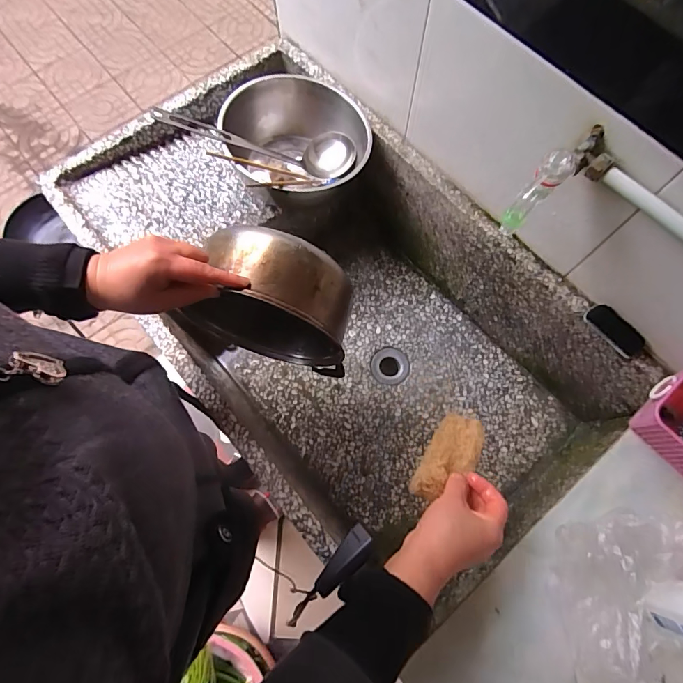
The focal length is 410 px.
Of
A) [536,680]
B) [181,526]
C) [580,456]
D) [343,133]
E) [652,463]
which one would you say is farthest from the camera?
[343,133]

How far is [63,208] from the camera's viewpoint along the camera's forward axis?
620mm

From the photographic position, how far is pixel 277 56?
0.729 meters

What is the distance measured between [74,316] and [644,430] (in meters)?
0.633

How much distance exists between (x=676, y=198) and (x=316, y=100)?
0.529m

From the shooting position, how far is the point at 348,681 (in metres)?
0.299

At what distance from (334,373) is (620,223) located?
15.49 inches

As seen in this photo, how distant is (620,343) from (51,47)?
97.87 inches

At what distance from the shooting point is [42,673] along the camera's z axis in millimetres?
137

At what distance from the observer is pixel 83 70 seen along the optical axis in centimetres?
178.2

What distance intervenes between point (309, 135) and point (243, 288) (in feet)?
1.453

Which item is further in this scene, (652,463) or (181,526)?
(652,463)

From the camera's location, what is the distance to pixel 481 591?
47.2cm

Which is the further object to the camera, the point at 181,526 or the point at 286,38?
the point at 286,38

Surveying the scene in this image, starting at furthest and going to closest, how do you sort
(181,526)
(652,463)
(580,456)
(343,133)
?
1. (343,133)
2. (580,456)
3. (652,463)
4. (181,526)

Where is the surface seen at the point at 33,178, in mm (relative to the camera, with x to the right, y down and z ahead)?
(-1208, -641, 1619)

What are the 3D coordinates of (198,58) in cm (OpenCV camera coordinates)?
(-61.5, -122.3, 178.1)

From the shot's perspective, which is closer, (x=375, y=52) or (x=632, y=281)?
(x=632, y=281)

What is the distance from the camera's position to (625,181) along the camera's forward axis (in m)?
0.422

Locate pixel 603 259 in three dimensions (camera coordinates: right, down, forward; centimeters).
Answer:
(33.4, -10.4, 52.6)

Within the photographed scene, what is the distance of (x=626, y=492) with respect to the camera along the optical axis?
479mm

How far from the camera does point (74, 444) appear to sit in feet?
0.657

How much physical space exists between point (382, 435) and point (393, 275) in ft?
1.022
